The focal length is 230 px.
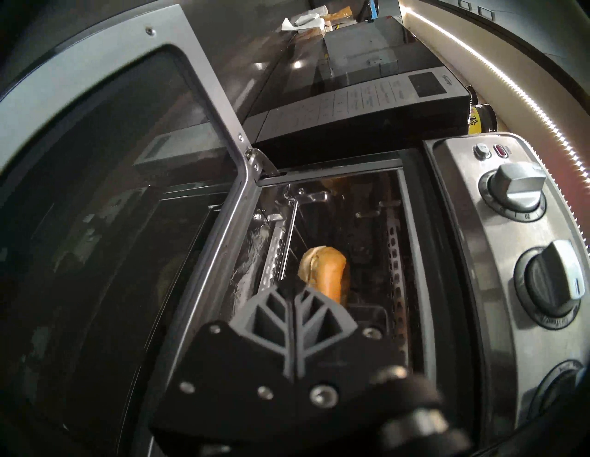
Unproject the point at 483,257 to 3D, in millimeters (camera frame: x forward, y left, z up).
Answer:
(116, -113, -20)

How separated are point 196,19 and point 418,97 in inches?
12.65

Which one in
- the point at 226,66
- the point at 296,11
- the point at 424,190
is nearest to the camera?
the point at 424,190

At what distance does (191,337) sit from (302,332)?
11.6cm

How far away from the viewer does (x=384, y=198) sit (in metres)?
0.238

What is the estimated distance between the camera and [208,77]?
18.2 centimetres

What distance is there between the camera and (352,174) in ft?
0.737

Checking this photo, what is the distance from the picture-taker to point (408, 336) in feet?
0.562

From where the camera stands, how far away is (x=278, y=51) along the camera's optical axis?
549 mm

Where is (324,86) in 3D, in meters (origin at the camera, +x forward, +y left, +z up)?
(0.311, -0.048, 0.199)

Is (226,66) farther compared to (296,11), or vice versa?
(296,11)

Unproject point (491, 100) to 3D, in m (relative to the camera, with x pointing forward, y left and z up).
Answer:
(0.665, -0.734, 0.452)

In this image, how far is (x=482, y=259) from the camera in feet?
0.382

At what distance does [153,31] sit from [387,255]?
276mm

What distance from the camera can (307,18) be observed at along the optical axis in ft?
2.387

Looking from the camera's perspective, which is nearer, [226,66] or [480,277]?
[480,277]

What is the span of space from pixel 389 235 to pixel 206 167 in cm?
20.2

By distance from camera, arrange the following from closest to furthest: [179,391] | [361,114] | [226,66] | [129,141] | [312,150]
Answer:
[179,391] < [129,141] < [361,114] < [312,150] < [226,66]

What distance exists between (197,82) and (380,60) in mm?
276

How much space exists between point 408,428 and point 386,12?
8.199ft

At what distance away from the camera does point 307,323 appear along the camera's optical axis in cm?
8.2

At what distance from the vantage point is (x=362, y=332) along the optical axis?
0.074m

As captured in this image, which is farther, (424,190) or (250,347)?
(424,190)
